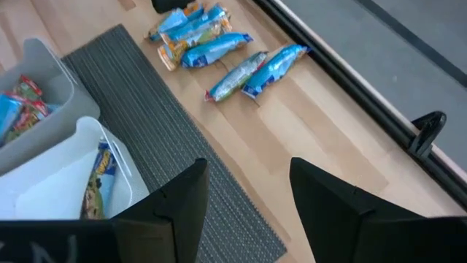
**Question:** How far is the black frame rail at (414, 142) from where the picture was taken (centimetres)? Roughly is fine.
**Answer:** 33

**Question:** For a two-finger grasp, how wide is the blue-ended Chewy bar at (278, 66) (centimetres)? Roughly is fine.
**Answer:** 3

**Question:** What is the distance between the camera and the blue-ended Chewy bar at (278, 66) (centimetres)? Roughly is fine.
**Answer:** 38

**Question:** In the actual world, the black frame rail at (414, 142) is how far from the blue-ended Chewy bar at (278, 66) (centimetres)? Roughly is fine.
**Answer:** 22

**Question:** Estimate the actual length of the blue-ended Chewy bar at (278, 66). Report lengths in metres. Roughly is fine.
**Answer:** 0.12

